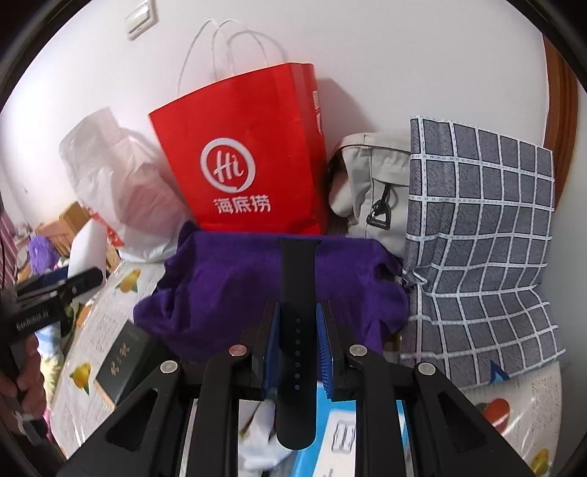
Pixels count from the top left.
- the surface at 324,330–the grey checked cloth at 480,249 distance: 24.8 centimeters
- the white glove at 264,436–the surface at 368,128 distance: 45.2 centimeters
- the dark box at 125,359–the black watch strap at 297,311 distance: 25.1 centimeters
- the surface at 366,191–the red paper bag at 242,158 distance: 17.3 centimeters
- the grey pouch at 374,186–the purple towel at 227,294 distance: 26.1 centimeters
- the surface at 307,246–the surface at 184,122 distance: 25.4 centimeters
